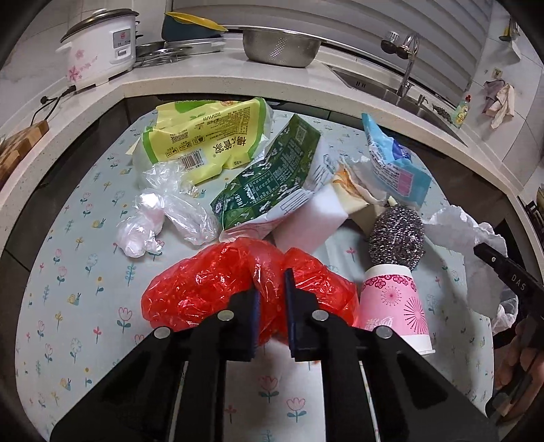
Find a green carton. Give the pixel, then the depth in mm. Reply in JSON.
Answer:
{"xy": [269, 177], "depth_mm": 178}

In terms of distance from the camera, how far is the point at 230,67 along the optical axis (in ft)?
1.34

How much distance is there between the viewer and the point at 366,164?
240 millimetres

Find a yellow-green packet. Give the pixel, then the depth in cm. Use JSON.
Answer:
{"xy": [207, 136], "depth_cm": 22.4}

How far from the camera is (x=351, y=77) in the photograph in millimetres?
711

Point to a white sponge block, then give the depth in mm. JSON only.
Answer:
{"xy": [309, 218], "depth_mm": 154}

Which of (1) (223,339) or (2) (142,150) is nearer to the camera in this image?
(1) (223,339)

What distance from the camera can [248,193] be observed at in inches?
7.02

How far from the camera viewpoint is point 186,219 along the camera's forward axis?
0.598 feet

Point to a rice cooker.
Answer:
(99, 44)

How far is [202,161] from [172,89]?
282mm

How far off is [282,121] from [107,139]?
15.81 inches

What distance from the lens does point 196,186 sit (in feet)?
0.79

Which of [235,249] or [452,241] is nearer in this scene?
[235,249]

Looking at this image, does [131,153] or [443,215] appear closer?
[443,215]

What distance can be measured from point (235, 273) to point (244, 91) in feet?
1.29

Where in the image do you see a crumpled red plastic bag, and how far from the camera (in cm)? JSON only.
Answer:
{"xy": [211, 286], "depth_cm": 11.5}

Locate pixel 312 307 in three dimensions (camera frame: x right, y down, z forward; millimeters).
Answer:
(18, 39, 86)

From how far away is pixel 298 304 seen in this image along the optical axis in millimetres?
89

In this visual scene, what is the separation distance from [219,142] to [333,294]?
0.21m

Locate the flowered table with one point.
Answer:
(68, 272)

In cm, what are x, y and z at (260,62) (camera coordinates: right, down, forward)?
(-3.4, -45.8, 47.7)

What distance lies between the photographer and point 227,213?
0.17 meters
